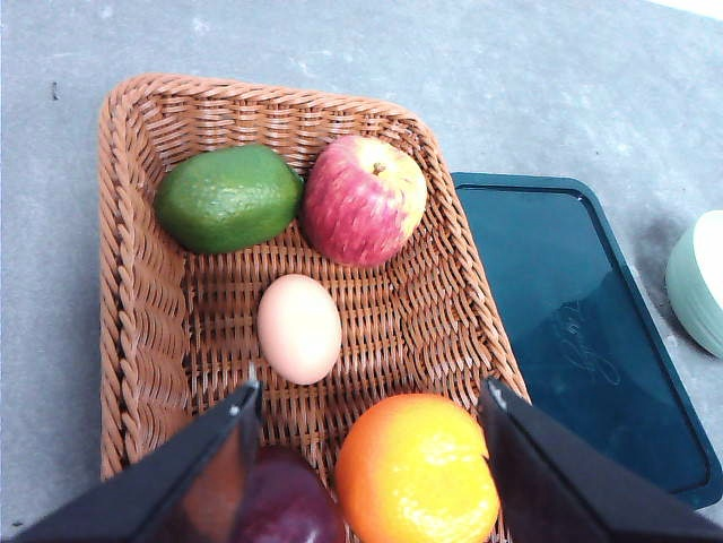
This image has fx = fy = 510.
Query: Depth estimate for the spot at (5, 416), please. Round it. Use a full sentence.
Result: Relative to the camera, the spot at (5, 416) sits at a depth of 24 cm.
Query: does the spot at (124, 411) sit closer to the lens than the spot at (45, 386) does
True or false?
Result: true
Query: Estimate the distance that separates the spot at (401, 181) and the spot at (520, 188). Round it. Reply in plain English.
Result: Straight-line distance, the spot at (401, 181) to the spot at (520, 188): 19 cm.
Query: Less than 70 cm between the lens and the spot at (88, 137)? True or false?
Result: true
